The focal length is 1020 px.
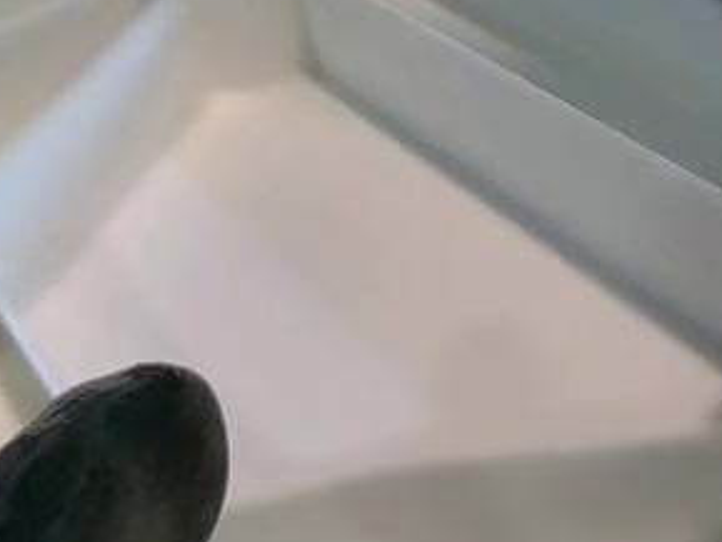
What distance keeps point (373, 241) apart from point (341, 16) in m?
0.073

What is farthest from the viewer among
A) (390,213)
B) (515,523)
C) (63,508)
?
(390,213)

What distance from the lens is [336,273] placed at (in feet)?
0.710

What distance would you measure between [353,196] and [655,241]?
0.233 ft

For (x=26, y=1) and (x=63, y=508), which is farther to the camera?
(x=26, y=1)

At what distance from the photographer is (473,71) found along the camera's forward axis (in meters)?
0.235

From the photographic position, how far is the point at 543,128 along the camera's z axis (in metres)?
0.219

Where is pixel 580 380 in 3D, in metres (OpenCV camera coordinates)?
(0.040, 0.020, 0.181)

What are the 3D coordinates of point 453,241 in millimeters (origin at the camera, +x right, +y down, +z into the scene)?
(20, -6, 217)

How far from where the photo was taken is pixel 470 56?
0.236 m

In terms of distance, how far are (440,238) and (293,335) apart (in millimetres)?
39

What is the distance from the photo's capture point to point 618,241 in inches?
7.97

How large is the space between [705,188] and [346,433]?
0.081m

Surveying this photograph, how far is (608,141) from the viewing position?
0.206 m

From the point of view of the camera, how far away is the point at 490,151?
23.0cm

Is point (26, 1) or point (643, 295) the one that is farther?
point (26, 1)

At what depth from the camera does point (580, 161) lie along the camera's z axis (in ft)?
0.694

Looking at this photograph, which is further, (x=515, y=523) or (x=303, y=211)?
(x=303, y=211)

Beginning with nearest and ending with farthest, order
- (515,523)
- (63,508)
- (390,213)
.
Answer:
(63,508) → (515,523) → (390,213)

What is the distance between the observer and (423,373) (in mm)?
191

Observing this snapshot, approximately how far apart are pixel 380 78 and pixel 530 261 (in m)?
0.072

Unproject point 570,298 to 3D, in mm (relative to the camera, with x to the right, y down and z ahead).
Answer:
(41, 6, 197)
